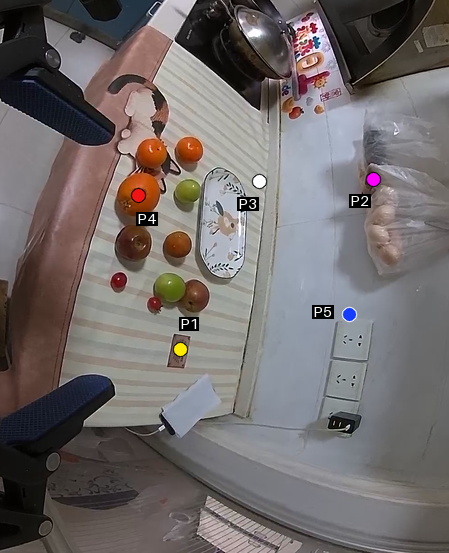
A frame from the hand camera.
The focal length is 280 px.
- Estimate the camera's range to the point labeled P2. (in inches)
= 20.4
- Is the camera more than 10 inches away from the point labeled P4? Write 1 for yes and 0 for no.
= 1
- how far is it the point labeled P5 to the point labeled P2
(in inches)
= 12.0
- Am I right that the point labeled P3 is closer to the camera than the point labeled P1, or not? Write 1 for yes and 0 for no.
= 0
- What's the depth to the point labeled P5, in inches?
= 23.6
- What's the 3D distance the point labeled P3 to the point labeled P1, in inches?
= 22.1
